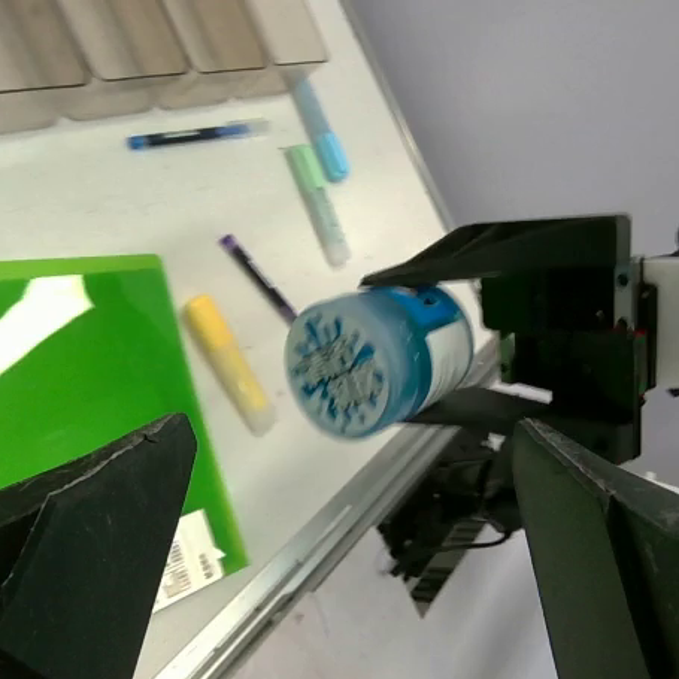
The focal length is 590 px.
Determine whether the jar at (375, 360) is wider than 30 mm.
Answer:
yes
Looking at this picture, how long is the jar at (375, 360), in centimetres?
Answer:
The estimate for the length of the jar at (375, 360) is 9.0 cm.
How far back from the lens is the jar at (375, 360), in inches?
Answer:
The jar at (375, 360) appears at a camera distance of 9.6 in.
